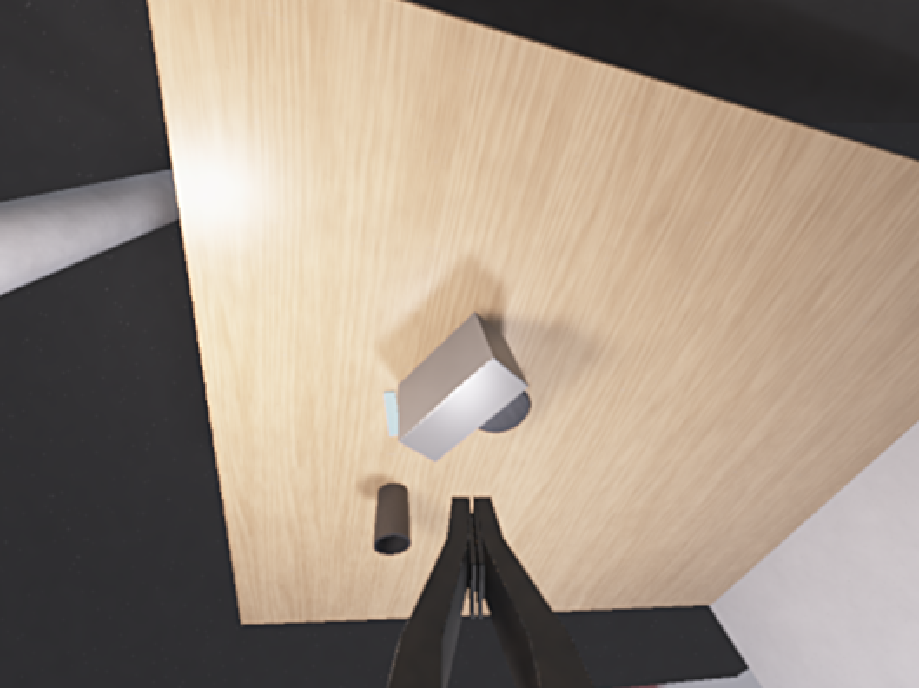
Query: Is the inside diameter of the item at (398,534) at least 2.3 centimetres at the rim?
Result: Yes
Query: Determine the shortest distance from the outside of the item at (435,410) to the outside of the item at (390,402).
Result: 1.0 centimetres
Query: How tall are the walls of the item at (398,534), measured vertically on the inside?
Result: 7.5 centimetres
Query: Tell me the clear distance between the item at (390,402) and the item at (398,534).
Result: 10.7 centimetres
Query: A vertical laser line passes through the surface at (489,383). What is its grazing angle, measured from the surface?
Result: 90°
